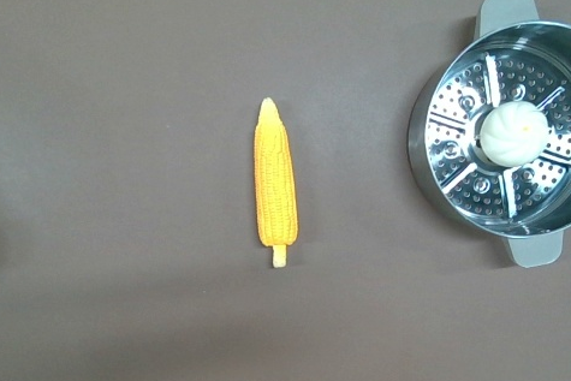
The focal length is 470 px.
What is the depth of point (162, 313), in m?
0.624
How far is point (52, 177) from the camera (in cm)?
59.8
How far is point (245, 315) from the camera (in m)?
0.624
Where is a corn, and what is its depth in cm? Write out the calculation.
Position in the image: (274, 184)
Edge pixels: (268, 97), (280, 268)
Size in pixels = sqrt((280 - 268)**2 + (268 - 97)**2) = 171 px
Physical size ~ 21.2 cm
Depth = focal length * physical size / size in pixels = 470 * 21.2 / 171 = 58.3 cm
